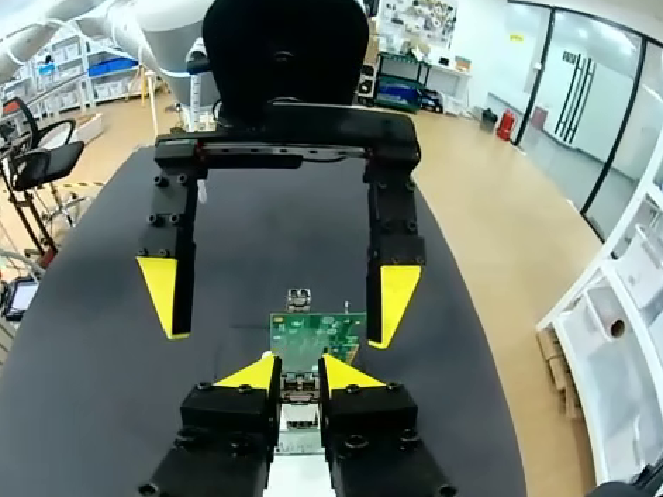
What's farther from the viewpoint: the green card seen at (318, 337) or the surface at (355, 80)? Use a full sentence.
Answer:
For the green card seen at (318, 337) versus the surface at (355, 80), the deeper object is the green card seen at (318, 337).
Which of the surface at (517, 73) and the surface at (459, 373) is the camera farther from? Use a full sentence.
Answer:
Between the surface at (517, 73) and the surface at (459, 373), the greater distance from the camera belongs to the surface at (517, 73).
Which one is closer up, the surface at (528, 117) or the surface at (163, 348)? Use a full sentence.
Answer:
In this photo, of the surface at (528, 117) and the surface at (163, 348), the one closer to the camera is the surface at (163, 348).
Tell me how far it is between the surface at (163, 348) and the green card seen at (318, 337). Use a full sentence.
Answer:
The surface at (163, 348) and the green card seen at (318, 337) are 0.209 m apart.
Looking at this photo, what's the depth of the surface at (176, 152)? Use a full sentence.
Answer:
The distance from the camera to the surface at (176, 152) is 0.125 m.
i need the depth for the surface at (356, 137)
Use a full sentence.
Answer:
The z-distance from the camera to the surface at (356, 137) is 0.133 m.
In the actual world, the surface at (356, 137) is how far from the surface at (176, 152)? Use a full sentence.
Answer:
Measured point to point, the surface at (356, 137) and the surface at (176, 152) are 0.087 m apart.
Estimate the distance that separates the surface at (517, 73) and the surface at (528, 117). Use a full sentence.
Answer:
A straight line from the surface at (517, 73) to the surface at (528, 117) would be 0.683 m long.
